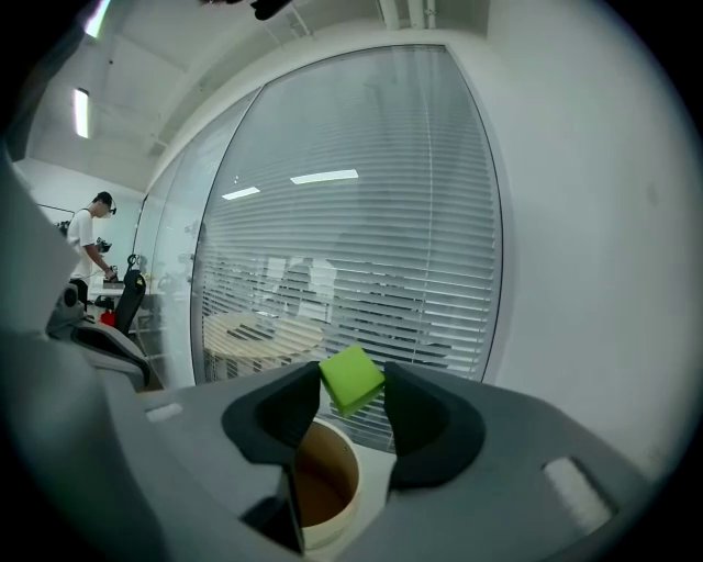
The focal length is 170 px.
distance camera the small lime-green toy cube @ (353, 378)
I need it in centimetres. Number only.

9.8

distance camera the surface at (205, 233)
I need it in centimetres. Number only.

61.2

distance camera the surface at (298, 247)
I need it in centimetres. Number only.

46.1

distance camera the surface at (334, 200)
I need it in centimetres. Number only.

44.1

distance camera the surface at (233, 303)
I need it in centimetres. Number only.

52.8

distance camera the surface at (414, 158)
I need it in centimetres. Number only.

39.5

